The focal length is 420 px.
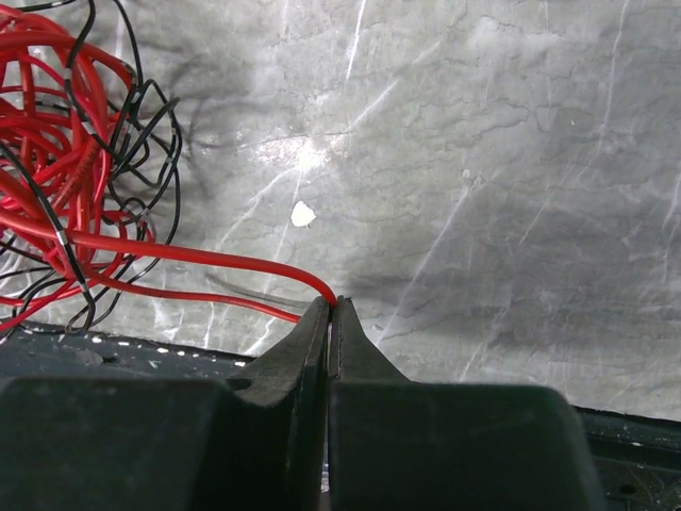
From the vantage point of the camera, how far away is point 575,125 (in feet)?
0.39

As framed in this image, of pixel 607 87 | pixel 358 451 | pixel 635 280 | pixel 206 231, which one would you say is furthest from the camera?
pixel 206 231

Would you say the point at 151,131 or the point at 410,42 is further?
the point at 151,131

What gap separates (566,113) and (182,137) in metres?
0.13

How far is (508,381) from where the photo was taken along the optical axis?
171 millimetres

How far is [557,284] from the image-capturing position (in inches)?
5.59

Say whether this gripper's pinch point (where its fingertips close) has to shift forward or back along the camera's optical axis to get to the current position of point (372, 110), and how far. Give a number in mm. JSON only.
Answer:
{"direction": "back", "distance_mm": 19}

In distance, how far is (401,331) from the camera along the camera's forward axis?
166mm

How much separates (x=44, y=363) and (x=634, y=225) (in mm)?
288

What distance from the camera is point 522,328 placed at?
153mm

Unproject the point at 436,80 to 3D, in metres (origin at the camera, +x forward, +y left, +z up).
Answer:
(0.122, -0.026, 0.051)

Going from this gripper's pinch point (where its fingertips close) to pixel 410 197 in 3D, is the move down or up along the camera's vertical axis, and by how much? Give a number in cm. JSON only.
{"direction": "up", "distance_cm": 3.7}

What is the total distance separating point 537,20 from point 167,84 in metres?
0.12

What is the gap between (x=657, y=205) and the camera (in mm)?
123

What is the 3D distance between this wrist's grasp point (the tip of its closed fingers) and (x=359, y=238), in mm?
25

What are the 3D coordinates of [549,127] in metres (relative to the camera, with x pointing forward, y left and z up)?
(0.121, -0.058, 0.037)

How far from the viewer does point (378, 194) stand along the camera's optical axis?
0.14 m

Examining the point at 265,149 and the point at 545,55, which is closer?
the point at 545,55

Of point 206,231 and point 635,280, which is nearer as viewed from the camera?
point 635,280

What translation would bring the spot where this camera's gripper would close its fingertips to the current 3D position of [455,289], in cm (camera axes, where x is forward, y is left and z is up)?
(0.3, -4.4, 0.6)

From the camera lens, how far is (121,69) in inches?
5.33

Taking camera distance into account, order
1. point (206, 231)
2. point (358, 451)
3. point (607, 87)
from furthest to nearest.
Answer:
1. point (206, 231)
2. point (607, 87)
3. point (358, 451)

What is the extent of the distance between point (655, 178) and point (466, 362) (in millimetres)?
90

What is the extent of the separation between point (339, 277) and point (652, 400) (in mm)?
126

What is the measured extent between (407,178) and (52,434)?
12.0cm

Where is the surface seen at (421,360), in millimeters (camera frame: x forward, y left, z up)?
(170, -30, -43)

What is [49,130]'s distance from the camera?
0.14 metres
